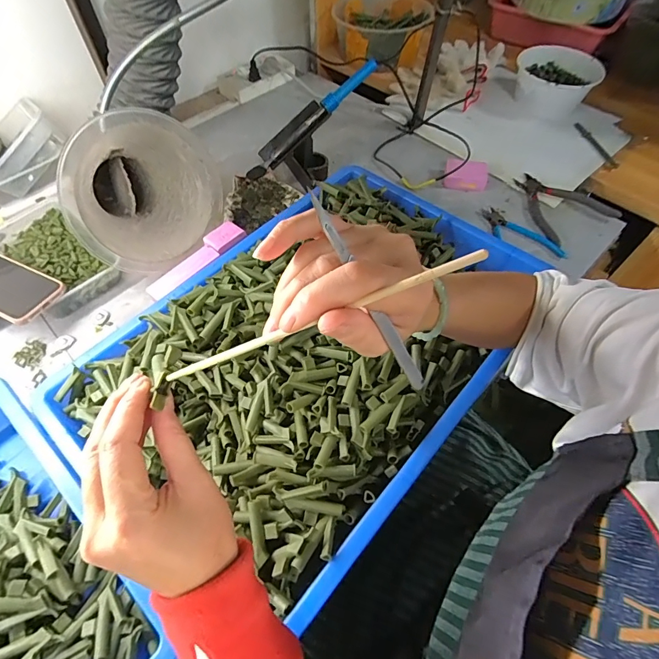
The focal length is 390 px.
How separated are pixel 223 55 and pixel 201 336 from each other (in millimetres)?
903

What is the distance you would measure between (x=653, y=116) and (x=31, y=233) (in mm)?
1237

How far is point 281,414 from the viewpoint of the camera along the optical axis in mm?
408

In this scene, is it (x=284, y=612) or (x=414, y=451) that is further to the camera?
(x=414, y=451)

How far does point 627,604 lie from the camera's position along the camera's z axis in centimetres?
21.8

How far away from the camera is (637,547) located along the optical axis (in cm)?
22.9

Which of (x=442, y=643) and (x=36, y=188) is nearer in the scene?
(x=442, y=643)

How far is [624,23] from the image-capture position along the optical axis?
0.86 meters

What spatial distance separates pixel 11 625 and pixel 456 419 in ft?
1.51

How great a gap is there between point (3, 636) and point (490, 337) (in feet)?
1.73

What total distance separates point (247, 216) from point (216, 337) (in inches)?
11.87

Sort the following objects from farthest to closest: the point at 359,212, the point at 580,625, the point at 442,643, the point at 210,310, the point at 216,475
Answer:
the point at 359,212
the point at 210,310
the point at 216,475
the point at 442,643
the point at 580,625

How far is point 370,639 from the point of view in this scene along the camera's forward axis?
0.46m

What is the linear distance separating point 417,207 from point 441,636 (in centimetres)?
51.9

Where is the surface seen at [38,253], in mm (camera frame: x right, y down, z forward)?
(-466, -121, 616)

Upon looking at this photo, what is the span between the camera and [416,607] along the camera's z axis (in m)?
0.41

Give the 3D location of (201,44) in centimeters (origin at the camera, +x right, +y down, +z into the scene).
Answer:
(-32.2, -71.8, 97.2)

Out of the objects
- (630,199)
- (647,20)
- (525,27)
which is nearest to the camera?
(630,199)

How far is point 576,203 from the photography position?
2.250ft

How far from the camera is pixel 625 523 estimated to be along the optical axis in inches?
9.27

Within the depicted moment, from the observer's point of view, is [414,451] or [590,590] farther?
[414,451]

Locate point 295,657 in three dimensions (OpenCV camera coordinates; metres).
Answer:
(-0.023, 0.218, 0.257)

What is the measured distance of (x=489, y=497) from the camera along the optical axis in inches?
20.66
